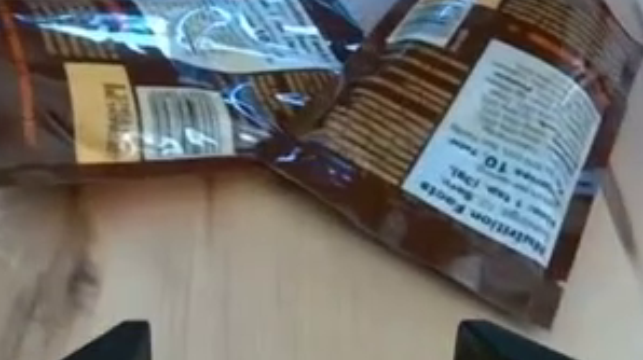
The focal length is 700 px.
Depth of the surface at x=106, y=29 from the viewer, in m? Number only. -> 0.176
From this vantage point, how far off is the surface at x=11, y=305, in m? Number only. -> 0.141
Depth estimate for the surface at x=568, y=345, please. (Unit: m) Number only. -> 0.173
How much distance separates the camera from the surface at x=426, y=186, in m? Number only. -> 0.183
